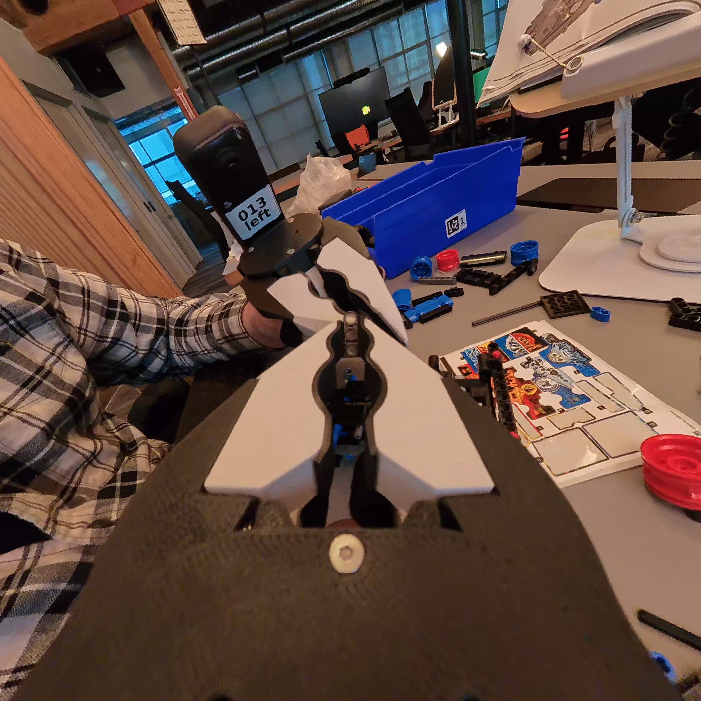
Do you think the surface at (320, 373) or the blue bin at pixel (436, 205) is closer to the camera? The surface at (320, 373).
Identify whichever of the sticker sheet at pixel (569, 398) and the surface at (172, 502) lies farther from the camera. The sticker sheet at pixel (569, 398).
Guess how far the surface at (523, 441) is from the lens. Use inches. 7.8 inches.
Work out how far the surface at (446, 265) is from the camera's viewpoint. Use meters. 0.416 meters.
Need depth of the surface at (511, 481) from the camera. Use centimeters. 6.5 centimeters.
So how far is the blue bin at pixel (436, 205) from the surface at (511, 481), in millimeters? 448 millimeters.
